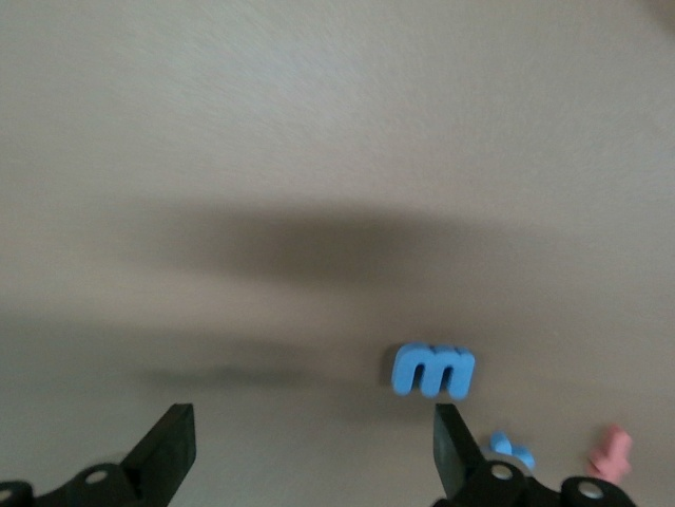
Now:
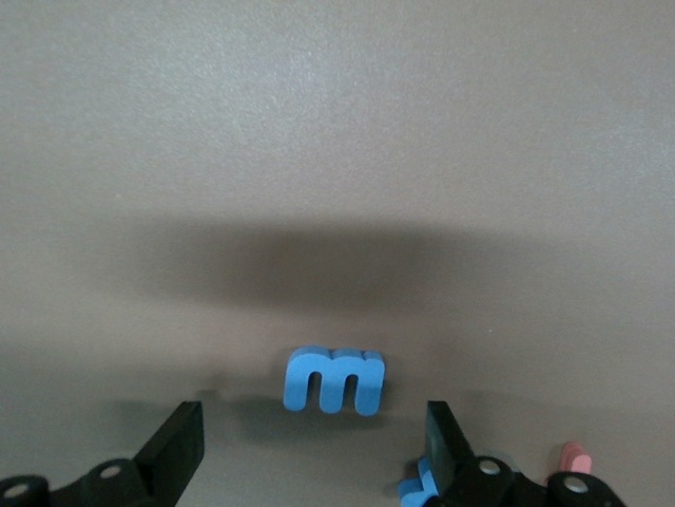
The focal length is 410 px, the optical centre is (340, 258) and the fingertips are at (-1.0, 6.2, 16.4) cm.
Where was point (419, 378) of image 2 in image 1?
[499, 369]
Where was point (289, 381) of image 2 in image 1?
[399, 372]
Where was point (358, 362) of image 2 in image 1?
[454, 357]
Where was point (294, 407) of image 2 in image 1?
[402, 392]
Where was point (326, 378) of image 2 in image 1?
[429, 369]
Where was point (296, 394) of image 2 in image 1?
[404, 382]
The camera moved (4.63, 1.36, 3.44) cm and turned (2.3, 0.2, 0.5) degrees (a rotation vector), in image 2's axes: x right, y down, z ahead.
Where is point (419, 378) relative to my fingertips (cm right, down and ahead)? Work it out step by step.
Same point in image 1: (499, 369)
Lens distortion: small
With the camera's turn undone = (499, 369) rotated by (-2.3, -0.2, -0.5) degrees = (500, 385)
Parallax in x = 500 - 419 = 81 px
Pixels from centre = 500 - 340 = 160 px
Depth = (focal length * move right - pixels from centre * move ahead) / parallax = (410 * 4.63 - 160 * 3.44) / 81 = (1898.3 - 550.4) / 81 = 1347.9 / 81 = 16.6 cm
Right of the camera = (x - centre x) * depth / focal length = (419 - 340) * 16.6 / 410 = 3.2 cm
Down from the camera = (y - centre y) * depth / focal length = (378 - 258) * 16.6 / 410 = 4.9 cm
Offset = (right, down, depth) - fingertips = (3.2, 4.9, 16.6) - (-1.0, 6.2, 16.4) = (4.2, -1.3, 0.2) cm
Would the fingertips close on that exact spot? maybe
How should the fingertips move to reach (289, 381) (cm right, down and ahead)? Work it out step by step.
Same point in image 1: (399, 372)
Lens distortion: small
With the camera's turn undone = (399, 372) rotated by (-2.3, -0.2, -0.5) degrees = (399, 389)
Parallax in x = 399 - 289 = 110 px
Pixels from centre = 399 - 340 = 59 px
Depth = (focal length * move right - pixels from centre * move ahead) / parallax = (410 * 4.63 - 59 * 3.44) / 110 = (1898.3 - 202.96) / 110 = 1695.34 / 110 = 15.4 cm
Right of the camera = (x - centre x) * depth / focal length = (289 - 340) * 15.4 / 410 = -1.9 cm
Down from the camera = (y - centre y) * depth / focal length = (381 - 258) * 15.4 / 410 = 4.6 cm
Offset = (right, down, depth) - fingertips = (-1.9, 4.6, 15.4) - (-1.0, 6.2, 16.4) = (-0.9, -1.6, -1.0) cm
Would the fingertips close on that exact spot? maybe
